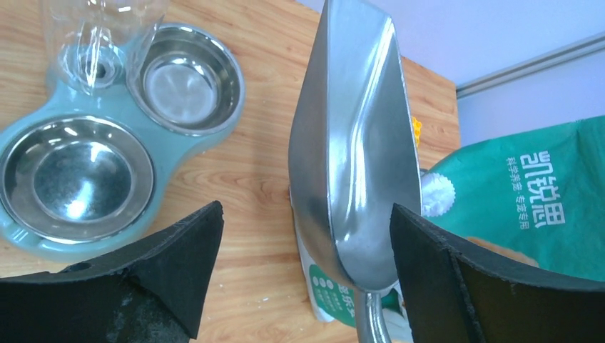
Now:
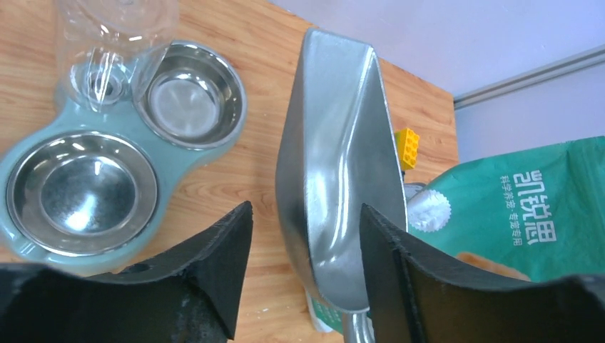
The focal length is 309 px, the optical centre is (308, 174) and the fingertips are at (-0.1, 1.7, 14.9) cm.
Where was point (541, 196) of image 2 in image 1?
[550, 178]
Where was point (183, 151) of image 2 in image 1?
[180, 136]
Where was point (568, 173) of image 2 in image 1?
[578, 153]
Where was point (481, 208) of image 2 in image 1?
[486, 191]
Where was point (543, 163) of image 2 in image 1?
[551, 143]
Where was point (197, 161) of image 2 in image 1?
[195, 147]
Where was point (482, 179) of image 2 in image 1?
[488, 161]
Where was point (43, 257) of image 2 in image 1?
[37, 244]
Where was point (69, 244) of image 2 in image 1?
[63, 231]
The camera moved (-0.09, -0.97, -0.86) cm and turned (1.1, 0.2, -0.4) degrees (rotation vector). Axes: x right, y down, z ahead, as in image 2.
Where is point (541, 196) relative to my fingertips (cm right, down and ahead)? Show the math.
Same point in image 1: (550, 178)
Lens distortion: small, but there's too little parallax to triangulate reliably
Depth ≈ 25.8 cm
Right of the camera ≈ 19.8 cm
Down from the camera ≈ 1.9 cm
From the fingertips = (right, down, depth) − fingertips = (19.8, 1.9, 25.8) − (-0.1, 1.7, 14.9) = (19.9, 0.2, 10.9) cm
Is that point where the fingertips would close? no
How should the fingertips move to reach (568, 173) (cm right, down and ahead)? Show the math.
Same point in image 1: (578, 153)
Lens distortion: small
Without the rotation = (578, 153) rotated by (-1.1, -0.2, 0.4) degrees = (576, 161)
Disparity in y = 161 − 173 = -12 px
Pixels from centre = 161 − 174 = -13 px
Depth = (focal length × move down − pixels from centre × move ahead) ÷ disparity = (309 × (-0.97) − (-13) × (-0.86)) ÷ (-12) = (-299.73 − 11.18) ÷ (-12) = -310.91 ÷ (-12) = 25.9 cm
Right of the camera ≈ 22.2 cm
Down from the camera ≈ -0.1 cm
From the fingertips = (right, down, depth) − fingertips = (22.2, -0.1, 25.9) − (-0.1, 1.7, 14.9) = (22.3, -1.8, 11.0) cm
Is that point where the fingertips would close? no
